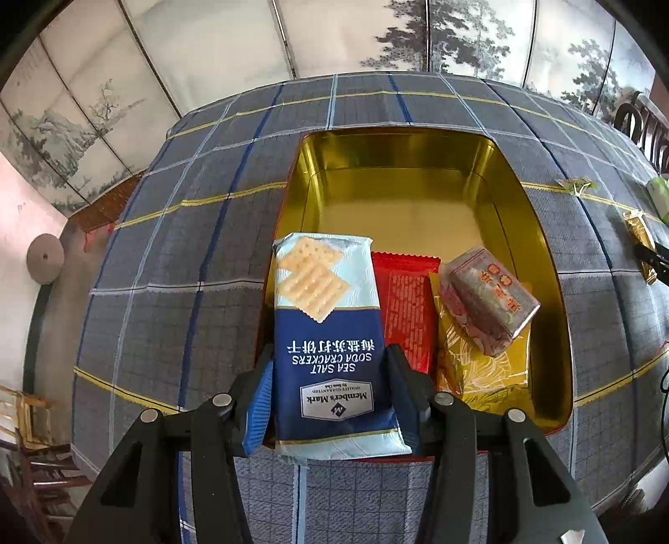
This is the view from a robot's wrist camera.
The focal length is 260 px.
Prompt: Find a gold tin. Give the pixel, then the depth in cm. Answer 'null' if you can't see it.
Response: 418,184, 22 centimeters

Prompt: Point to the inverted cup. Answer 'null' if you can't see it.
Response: null

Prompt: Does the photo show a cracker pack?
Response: yes

